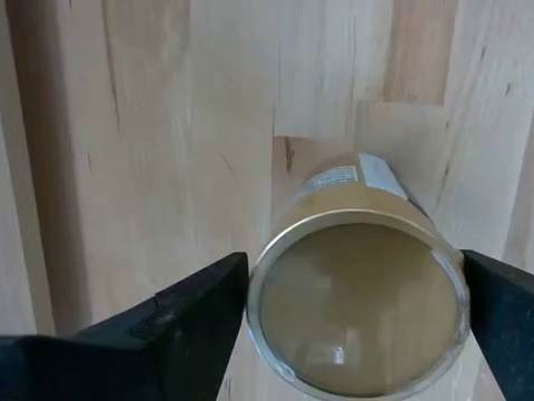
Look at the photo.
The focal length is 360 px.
<question>Locate the single tan-lidded jar with one point.</question>
<answer>(354,292)</answer>
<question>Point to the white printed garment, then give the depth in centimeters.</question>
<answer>This image doesn't seem to have a white printed garment in it.</answer>
